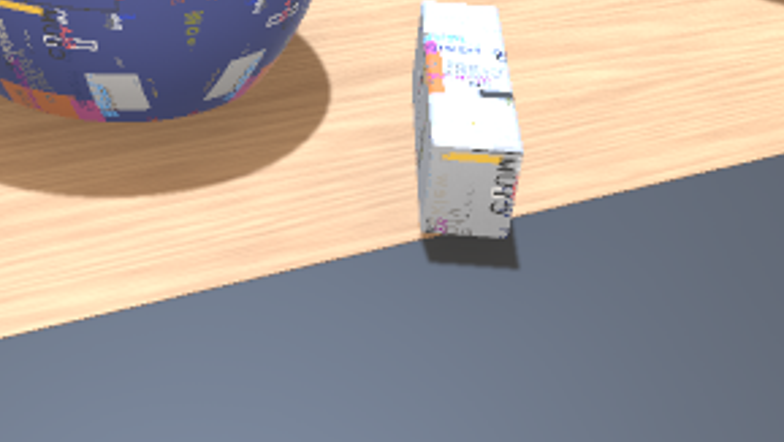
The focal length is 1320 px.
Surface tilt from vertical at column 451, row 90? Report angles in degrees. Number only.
90
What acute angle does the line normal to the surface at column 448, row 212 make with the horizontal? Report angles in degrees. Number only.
0
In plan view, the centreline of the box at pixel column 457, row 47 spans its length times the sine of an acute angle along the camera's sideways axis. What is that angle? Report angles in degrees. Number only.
5
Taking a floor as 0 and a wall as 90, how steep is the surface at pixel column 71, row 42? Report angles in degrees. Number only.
76
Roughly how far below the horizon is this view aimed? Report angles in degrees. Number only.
34
